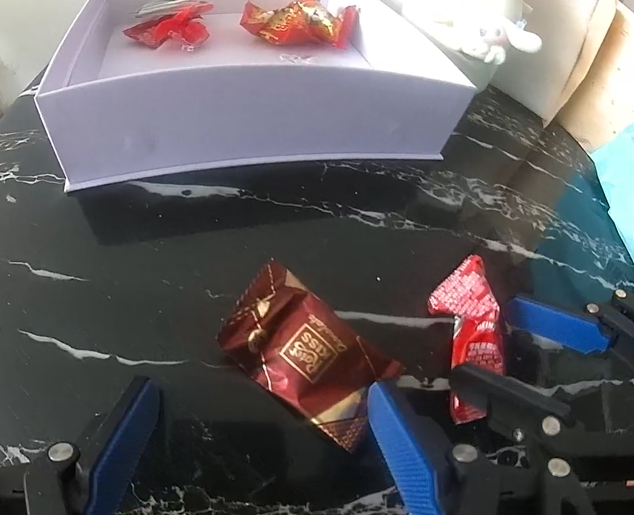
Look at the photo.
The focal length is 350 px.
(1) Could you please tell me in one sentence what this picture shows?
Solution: Robot gripper fingers with blue pads are near wrapped candies on a dark, marble-patterned surface, with an open pale purple box behind them.
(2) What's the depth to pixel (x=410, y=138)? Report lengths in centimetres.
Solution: 19.7 cm
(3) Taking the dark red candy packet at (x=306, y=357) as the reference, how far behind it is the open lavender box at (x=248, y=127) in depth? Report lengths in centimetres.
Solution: 3.7 cm
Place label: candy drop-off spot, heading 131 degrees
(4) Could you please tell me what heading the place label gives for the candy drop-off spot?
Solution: 131 degrees
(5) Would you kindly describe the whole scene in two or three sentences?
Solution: A shiny black surface with white veins holds a dark red-brown wrapped candy and a narrower bright red packet, with black and blue gripper fingers around them. Behind them is an open light purple box with red and gold wrapped items inside. Part of a white toy-like figure and something light blue can be seen toward the right side.
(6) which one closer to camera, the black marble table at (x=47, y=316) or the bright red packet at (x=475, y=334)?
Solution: the black marble table
